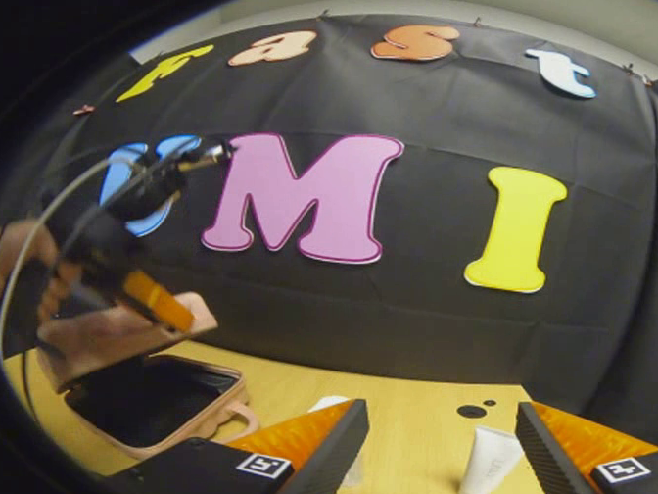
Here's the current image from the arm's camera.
Q: Has the white tube seen at (488,461) got more than 9 centimeters of space between it and the camera?
[A] No
[B] Yes
A: B
Q: From the camera's point of view, is the spot at pixel (292,147) more than 30 centimeters away?
[A] Yes
[B] No
A: A
Q: Depth of the spot at pixel (428,364) from the viewer?
[A] 98.4 centimeters
[B] 52.2 centimeters
A: B
Q: Report the depth value at the spot at pixel (398,225).
[A] 30.6 centimeters
[B] 18.5 centimeters
[C] 84.1 centimeters
[D] 50.8 centimeters
A: D
Q: Which is at less depth: the spot at pixel (560,145) or the spot at pixel (204,262)?
[A] the spot at pixel (560,145)
[B] the spot at pixel (204,262)
A: A
Q: I want to know how far the spot at pixel (310,291) is from the camera.
[A] 33.9 centimeters
[B] 56.3 centimeters
A: B
